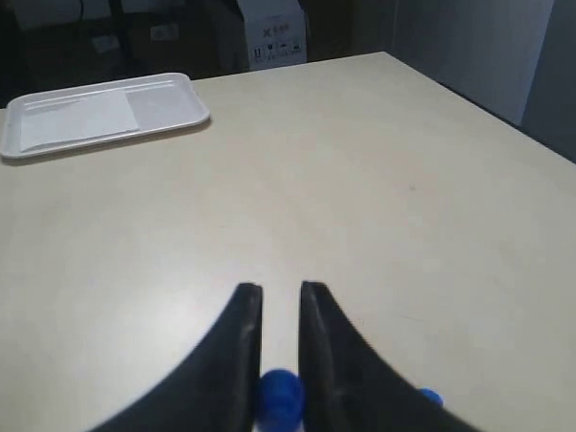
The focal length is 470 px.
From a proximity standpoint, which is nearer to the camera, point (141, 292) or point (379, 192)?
point (141, 292)

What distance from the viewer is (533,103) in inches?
39.96

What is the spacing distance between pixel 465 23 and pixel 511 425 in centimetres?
112.3

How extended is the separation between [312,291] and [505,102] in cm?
114.5

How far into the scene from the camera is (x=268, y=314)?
0.377 m

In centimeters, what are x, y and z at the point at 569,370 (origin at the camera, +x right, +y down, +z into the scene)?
(19.3, 10.5, 33.3)

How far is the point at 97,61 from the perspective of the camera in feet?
5.303

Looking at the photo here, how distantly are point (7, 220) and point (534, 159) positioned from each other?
0.582 meters

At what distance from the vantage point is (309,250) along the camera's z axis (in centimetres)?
43.6

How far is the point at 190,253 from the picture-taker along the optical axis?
43.6 cm

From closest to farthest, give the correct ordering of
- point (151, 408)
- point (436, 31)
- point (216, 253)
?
point (151, 408)
point (216, 253)
point (436, 31)

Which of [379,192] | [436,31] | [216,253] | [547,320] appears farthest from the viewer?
[436,31]

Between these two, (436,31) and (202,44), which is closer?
(436,31)

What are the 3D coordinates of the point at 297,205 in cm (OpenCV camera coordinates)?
(1.0, -1.2, 49.2)

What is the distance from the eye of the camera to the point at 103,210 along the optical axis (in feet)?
1.618

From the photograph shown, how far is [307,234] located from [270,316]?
0.105 meters

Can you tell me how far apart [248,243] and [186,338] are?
11.5cm

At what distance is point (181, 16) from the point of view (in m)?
1.739

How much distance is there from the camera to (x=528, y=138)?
1.947ft

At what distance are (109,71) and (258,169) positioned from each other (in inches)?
51.40

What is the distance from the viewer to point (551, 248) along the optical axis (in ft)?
1.416

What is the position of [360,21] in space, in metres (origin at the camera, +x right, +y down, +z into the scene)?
(0.279, -0.748, 1.786)

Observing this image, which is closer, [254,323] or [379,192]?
[254,323]
